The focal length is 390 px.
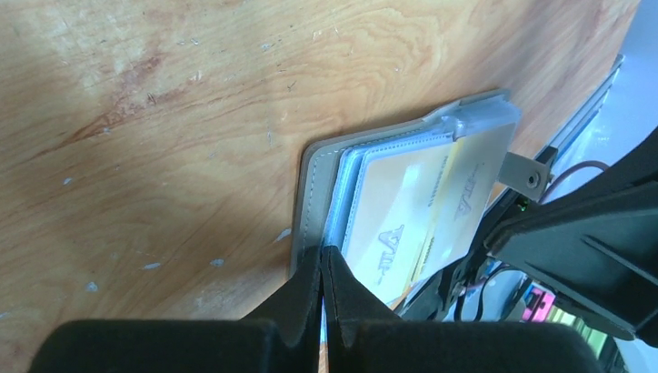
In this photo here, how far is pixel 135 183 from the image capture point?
8.6cm

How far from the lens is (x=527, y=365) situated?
3.1cm

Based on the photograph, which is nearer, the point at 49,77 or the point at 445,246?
the point at 49,77

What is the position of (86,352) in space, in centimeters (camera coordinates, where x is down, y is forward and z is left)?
(1.4, 3.1, 2.0)

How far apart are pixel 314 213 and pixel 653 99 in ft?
1.866

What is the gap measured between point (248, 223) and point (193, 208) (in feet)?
0.070

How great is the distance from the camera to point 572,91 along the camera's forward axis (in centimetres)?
36.7

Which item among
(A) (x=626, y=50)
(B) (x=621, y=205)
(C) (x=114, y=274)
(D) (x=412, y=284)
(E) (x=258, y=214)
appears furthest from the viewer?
(A) (x=626, y=50)

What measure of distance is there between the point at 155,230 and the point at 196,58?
42 millimetres

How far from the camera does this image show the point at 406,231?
17.5 cm

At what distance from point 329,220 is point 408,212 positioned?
0.044 m

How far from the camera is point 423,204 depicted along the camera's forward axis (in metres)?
0.175

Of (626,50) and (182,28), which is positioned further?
(626,50)

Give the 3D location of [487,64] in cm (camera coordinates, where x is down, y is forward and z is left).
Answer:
(-6.1, 19.8, -7.9)

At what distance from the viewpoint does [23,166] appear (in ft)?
0.226

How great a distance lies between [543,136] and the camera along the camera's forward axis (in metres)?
0.361

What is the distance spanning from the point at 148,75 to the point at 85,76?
11 millimetres

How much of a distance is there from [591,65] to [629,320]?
0.298m

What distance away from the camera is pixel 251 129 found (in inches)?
4.09

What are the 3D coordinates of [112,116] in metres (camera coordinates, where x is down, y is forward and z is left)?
(-0.014, 0.077, 0.043)

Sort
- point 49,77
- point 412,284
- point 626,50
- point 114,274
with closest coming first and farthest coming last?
1. point 49,77
2. point 114,274
3. point 412,284
4. point 626,50

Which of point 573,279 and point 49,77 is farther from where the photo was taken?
point 573,279

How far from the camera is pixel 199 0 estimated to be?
0.262ft
